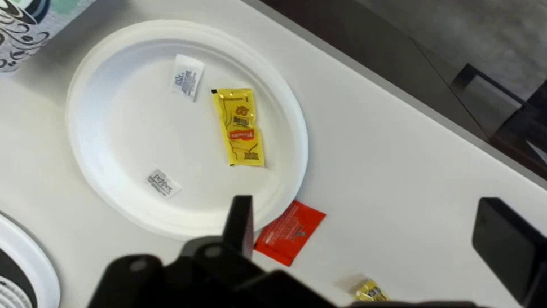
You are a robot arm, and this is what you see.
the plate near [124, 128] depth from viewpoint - 40.4 centimetres
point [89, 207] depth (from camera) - 46.1 centimetres
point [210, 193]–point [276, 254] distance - 10.2 centimetres
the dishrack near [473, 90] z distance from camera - Not found
